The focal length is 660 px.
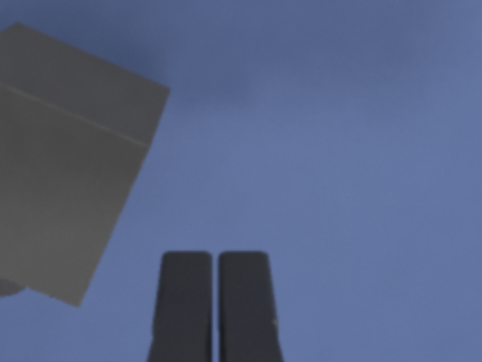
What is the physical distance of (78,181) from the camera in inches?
5.94

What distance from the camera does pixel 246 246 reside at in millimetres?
212

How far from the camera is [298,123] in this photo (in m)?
0.195

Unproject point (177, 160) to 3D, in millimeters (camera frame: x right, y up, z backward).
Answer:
(-19, 6, -200)

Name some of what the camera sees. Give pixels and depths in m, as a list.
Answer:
- cube (31, 160): 0.149 m

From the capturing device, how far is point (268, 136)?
197mm

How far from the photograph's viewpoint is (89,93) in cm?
15.9

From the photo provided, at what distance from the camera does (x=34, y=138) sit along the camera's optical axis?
0.481ft

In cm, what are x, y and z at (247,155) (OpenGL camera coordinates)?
(0.2, 0.8, -19.9)

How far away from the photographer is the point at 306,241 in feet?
0.693

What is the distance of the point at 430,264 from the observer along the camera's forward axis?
0.703 feet
